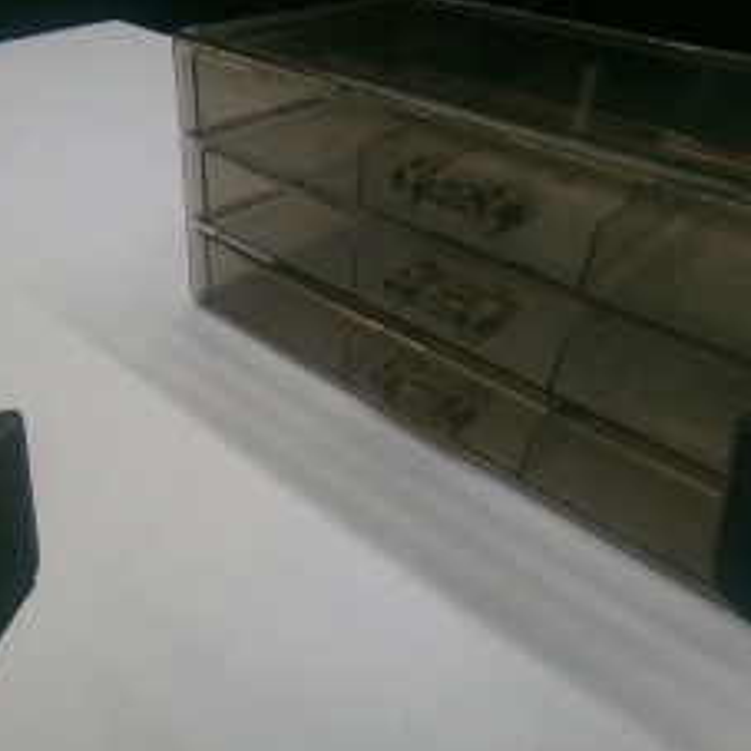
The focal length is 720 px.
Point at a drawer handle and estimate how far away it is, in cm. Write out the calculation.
Pixel: (425, 289)
Edges: (387, 278), (500, 324)
Apparent size = √((500 - 387)² + (324 - 278)²) = 122 px
Actual size ≈ 3.5 cm
Distance from the camera = focal length × actual size / apparent size = 720 × 3.5 / 122 = 20.7 cm
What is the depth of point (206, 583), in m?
0.193
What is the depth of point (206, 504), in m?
0.214
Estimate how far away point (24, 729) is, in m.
0.161
